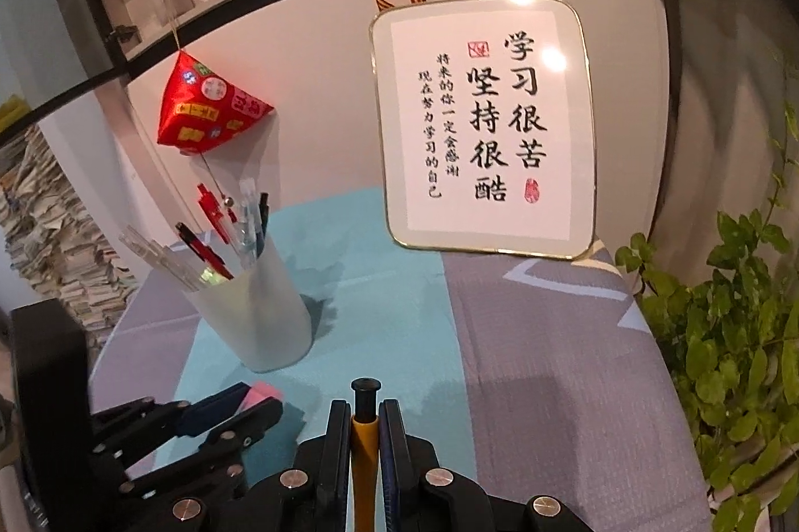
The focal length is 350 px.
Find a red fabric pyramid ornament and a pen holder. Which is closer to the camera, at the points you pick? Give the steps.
Red fabric pyramid ornament: pixel (202, 111), depth: about 43.4 cm
Pen holder: pixel (256, 312), depth: about 23.2 cm
Depths: 23.2 < 43.4
Answer: pen holder
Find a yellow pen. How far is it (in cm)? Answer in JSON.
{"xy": [364, 440], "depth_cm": 11.2}
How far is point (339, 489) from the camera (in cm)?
7.7
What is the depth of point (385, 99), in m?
0.275
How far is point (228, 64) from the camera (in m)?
0.464
